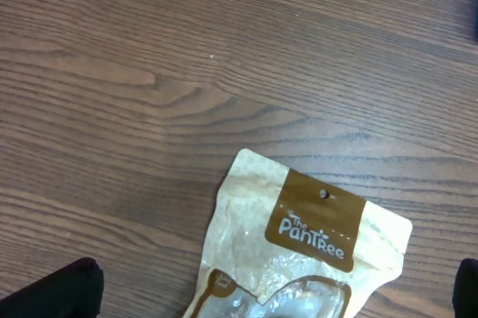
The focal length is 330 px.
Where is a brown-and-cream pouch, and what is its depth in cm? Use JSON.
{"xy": [306, 245], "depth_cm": 24.7}
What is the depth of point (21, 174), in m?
0.274
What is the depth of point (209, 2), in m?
0.291
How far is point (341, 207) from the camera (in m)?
0.272
